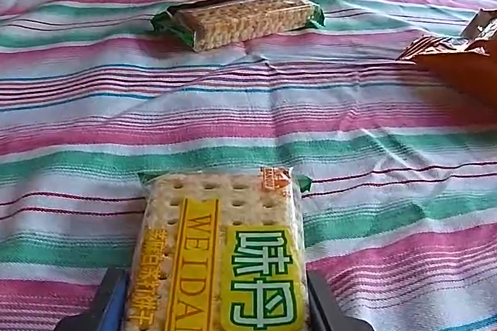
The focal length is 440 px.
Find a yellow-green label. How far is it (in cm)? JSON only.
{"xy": [263, 302], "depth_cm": 10.2}
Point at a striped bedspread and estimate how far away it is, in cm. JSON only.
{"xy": [71, 107], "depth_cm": 20.7}
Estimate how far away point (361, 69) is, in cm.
24.4
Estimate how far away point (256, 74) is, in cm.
23.6
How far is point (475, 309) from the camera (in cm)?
11.8
